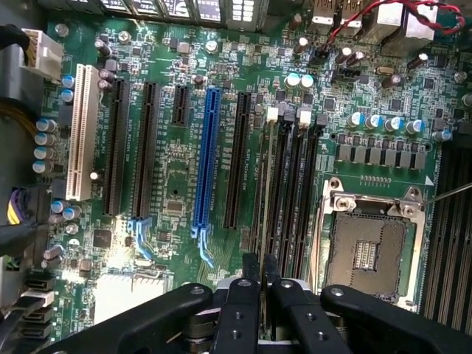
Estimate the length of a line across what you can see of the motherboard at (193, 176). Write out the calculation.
Real size ≈ 27.1 cm
Edges: (39, 176), (438, 177)
Size in the image = √((438 − 39)² + (177 − 176)²) = 399 px
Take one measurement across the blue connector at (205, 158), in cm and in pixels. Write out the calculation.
Real size ≈ 10.6 cm
Edges: (201, 257), (209, 88)
Size in the image = √((209 − 201)² + (257 − 88)²) = 169 px
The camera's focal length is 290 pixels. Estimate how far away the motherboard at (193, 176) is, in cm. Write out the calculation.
Depth = focal length × real size ÷ size in the image = 290 × 27.1 ÷ 399 = 19.7 cm
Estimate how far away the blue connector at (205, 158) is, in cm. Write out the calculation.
Depth = focal length × real size ÷ size in the image = 290 × 10.6 ÷ 169 = 18.2 cm
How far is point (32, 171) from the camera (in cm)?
19.3
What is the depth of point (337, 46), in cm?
19.3
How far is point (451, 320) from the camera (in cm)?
20.2
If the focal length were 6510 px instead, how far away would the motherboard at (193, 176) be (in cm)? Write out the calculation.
Depth = focal length × real size ÷ size in the image = 6510 × 27.1 ÷ 399 = 442.2 cm
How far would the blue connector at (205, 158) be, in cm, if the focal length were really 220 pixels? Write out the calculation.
Depth = focal length × real size ÷ size in the image = 220 × 10.6 ÷ 169 = 13.8 cm
